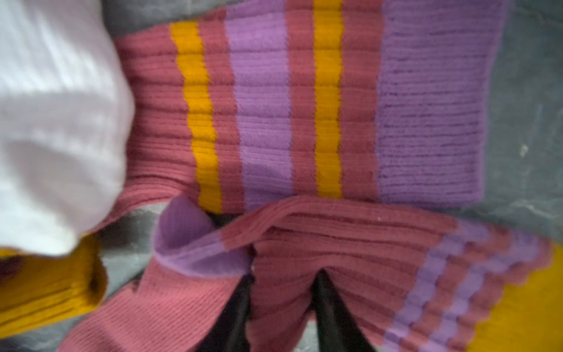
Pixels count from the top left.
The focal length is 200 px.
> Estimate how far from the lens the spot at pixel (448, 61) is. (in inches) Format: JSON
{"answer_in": 2.8}
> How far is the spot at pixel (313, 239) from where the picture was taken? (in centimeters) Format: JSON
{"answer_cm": 8.2}
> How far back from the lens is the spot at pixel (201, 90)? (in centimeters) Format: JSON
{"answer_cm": 7.7}
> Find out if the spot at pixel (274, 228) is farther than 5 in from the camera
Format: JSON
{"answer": false}
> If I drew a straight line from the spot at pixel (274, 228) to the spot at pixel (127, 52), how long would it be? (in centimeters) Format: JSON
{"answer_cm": 8.6}
